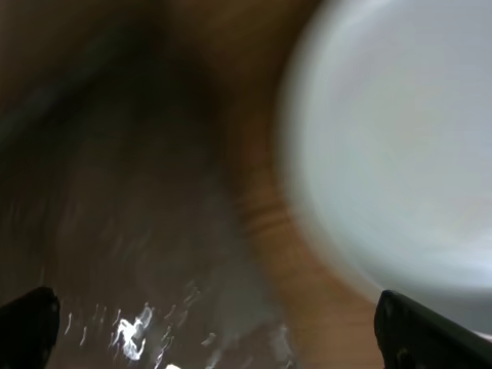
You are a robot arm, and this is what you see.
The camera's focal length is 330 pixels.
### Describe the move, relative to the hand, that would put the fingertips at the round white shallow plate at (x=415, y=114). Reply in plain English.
The hand-frame displacement from the fingertips to the round white shallow plate at (x=415, y=114) is 105 millimeters to the right, 32 millimeters up and 102 millimeters forward.

